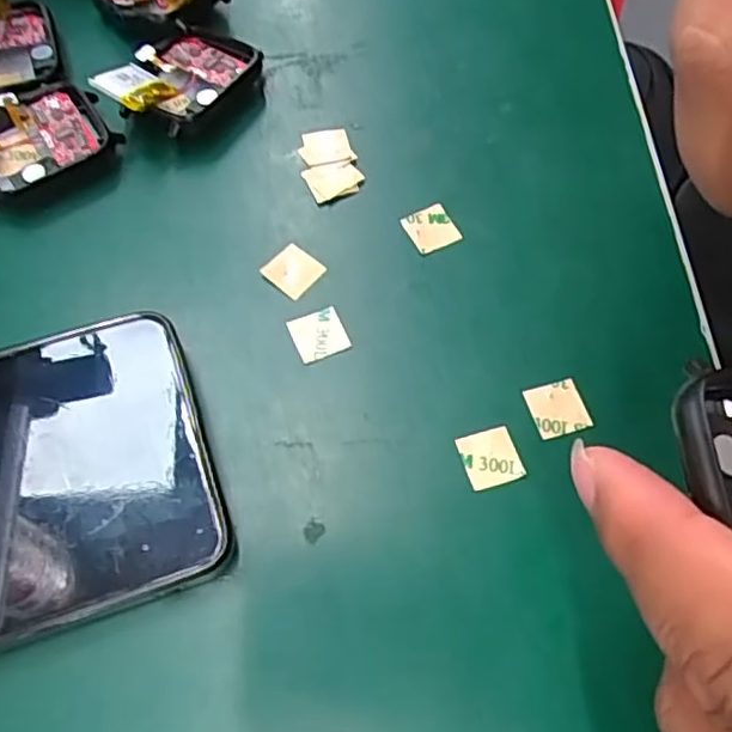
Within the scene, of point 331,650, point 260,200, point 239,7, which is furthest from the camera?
point 239,7

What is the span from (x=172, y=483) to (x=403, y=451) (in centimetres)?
6.3

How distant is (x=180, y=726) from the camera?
6.74 inches

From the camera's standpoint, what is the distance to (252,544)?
0.627 feet

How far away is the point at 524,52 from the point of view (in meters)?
0.270

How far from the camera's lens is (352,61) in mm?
266

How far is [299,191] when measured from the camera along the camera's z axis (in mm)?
239

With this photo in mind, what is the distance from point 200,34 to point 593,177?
0.484ft

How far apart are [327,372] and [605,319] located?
86 mm

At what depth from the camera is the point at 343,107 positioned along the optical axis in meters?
0.255

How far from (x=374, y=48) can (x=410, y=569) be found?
18.8 cm

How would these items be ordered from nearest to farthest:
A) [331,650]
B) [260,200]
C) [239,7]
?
[331,650] → [260,200] → [239,7]

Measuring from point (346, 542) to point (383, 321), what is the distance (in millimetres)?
67

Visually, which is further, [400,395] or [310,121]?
[310,121]

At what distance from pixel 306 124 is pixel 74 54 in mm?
94

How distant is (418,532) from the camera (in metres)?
0.194

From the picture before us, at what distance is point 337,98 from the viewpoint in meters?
0.257

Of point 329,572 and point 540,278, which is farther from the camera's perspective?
point 540,278

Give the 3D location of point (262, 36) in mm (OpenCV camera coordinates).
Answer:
(-39, -123, 269)

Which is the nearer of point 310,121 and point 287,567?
point 287,567

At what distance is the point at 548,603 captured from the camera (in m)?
0.186

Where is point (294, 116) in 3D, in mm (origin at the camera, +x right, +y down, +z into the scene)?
(-25, -88, 253)

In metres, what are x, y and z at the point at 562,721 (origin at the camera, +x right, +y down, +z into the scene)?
(0.047, 0.085, 0.175)
